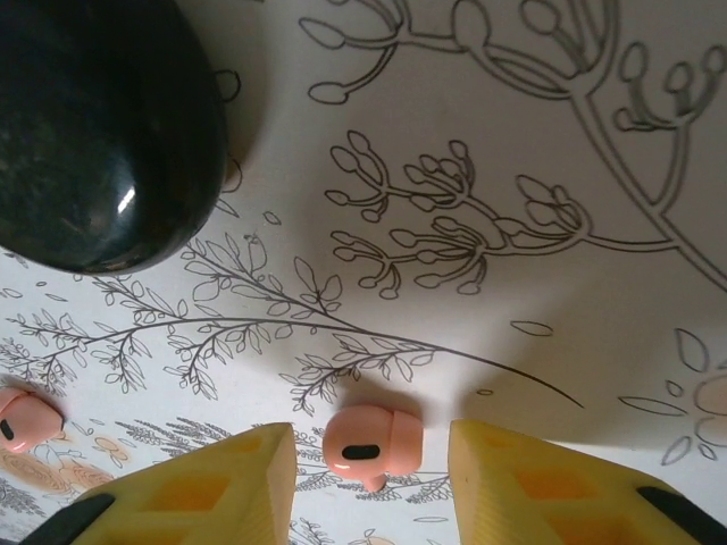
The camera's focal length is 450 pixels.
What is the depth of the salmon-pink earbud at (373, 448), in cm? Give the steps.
Real span ≈ 2.2 cm
Edge pixels: (323, 439), (423, 457)
Apparent span = √((423 - 323)² + (457 - 439)²) = 102 px
Distance from the camera = focal length × real span / apparent span = 450 × 2.2 / 102 = 9.7 cm
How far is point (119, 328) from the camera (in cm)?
10.8
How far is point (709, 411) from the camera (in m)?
0.077
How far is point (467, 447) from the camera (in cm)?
7.8
